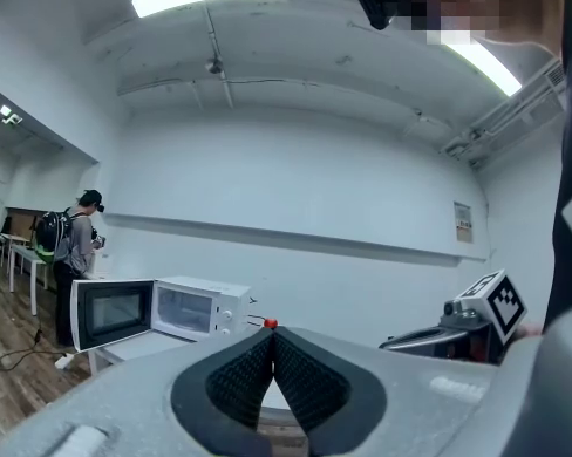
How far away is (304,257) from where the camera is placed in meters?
1.86

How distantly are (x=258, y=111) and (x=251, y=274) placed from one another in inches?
79.83

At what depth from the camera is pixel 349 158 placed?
1.99 metres

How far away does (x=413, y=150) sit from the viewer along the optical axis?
6.925 feet

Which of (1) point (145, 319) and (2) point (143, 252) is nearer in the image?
(1) point (145, 319)

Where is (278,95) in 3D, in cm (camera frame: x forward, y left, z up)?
(196.1, 7.8, 167.6)

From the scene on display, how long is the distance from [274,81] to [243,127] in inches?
25.70

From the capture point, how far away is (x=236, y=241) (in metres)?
1.86

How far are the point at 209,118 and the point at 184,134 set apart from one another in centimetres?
37.6

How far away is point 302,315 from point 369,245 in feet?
3.50

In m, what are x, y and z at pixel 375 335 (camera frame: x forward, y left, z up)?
(1.729, -1.053, -1.221)

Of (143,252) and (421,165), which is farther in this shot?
(421,165)

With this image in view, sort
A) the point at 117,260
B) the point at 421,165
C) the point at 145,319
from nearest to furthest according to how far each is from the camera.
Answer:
1. the point at 145,319
2. the point at 117,260
3. the point at 421,165

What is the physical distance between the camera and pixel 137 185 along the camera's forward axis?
180.9 centimetres

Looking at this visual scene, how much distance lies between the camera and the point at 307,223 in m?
1.80

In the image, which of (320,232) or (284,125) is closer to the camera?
(320,232)

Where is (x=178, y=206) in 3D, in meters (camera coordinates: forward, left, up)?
(1.779, 1.187, 0.256)

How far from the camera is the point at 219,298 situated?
2.174 ft

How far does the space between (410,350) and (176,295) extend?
1.10 meters

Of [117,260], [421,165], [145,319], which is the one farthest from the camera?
[421,165]

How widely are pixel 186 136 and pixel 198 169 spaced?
568 mm

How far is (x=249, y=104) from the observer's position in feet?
6.89

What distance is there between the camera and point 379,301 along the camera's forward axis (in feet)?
5.91
